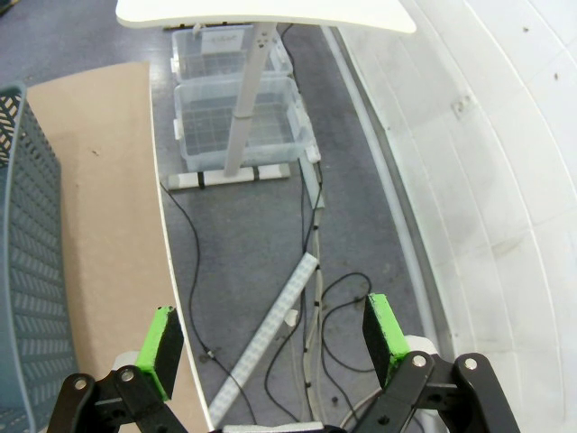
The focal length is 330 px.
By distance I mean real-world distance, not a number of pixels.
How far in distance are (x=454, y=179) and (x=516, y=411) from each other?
941mm

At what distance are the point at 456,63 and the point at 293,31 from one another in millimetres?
1086

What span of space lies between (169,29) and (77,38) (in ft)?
1.866

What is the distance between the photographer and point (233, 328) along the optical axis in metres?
1.149

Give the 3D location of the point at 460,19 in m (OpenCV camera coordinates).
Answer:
(0.628, -0.754, 0.914)

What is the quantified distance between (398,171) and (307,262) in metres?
0.619

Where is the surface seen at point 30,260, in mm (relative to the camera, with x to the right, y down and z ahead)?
(-210, 28, 208)

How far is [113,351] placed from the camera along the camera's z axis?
10.83 inches

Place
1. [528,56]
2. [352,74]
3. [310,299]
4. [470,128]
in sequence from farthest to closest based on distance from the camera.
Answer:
[352,74]
[310,299]
[470,128]
[528,56]

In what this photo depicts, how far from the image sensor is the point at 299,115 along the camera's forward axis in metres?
1.358

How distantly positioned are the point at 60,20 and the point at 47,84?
6.132 ft

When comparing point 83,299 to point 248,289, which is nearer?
point 83,299

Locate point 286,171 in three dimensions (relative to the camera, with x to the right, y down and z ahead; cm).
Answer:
(-0.8, -23.0, 138.9)

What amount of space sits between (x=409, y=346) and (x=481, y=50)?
1.184 metres

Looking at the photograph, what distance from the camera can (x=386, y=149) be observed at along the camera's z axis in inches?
59.49

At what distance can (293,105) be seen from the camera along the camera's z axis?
4.565 ft

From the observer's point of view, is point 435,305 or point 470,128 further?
point 435,305

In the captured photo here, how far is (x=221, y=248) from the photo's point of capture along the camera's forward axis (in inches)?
48.50

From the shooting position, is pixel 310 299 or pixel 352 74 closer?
pixel 310 299

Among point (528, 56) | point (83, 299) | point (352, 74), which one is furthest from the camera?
point (352, 74)

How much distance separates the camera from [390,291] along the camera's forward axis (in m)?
1.334

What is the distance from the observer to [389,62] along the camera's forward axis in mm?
1365

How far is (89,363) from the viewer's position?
0.265 metres
